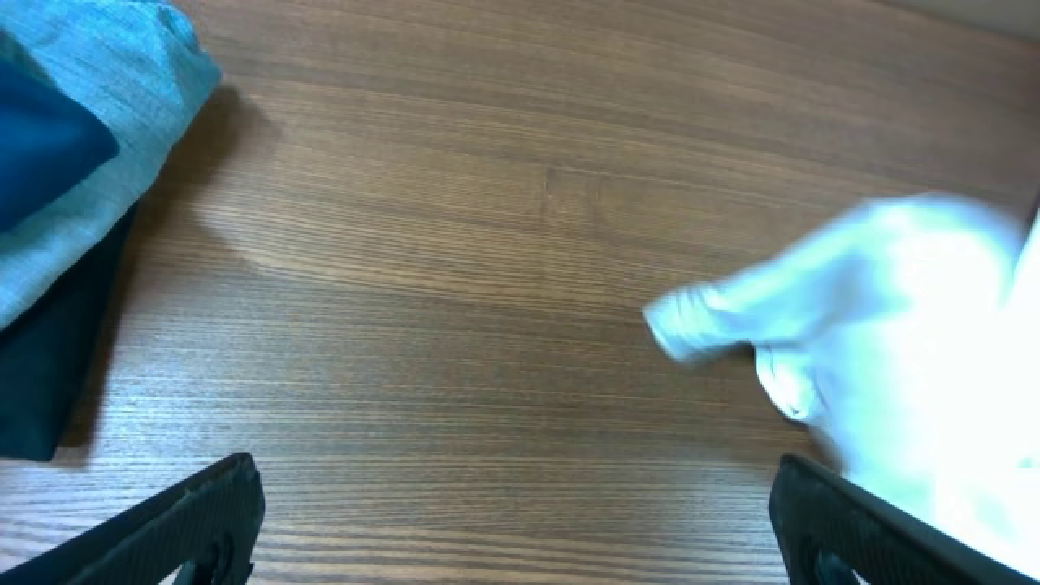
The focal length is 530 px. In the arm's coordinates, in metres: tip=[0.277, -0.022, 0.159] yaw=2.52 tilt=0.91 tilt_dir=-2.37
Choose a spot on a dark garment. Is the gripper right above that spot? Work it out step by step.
Dark garment: pixel (49, 338)
Going straight down, the gripper lands at: (436, 513)
Offset right in the picture ≈ -0.169 m
Offset up in the picture ≈ 0.064 m
Picture right, in the arm's axes = (cos(yaw), sin(yaw)) = (cos(2.52), sin(2.52)) = (-0.813, 0.582)
Picture up, in the arm's axes = (-sin(yaw), cos(yaw)) = (-0.582, -0.813)
Move = offset right · picture right + offset up · picture up = -0.169 · (-0.813, 0.582) + 0.064 · (-0.582, -0.813) = (0.100, -0.150) m
New position = tip + move = (0.277, -0.022) + (0.100, -0.150) = (0.377, -0.172) m
Length of the move = √(0.100² + (-0.150)²) = 0.180 m
Lined up (within 0.02 m)? 0.180 ≥ 0.02, so no
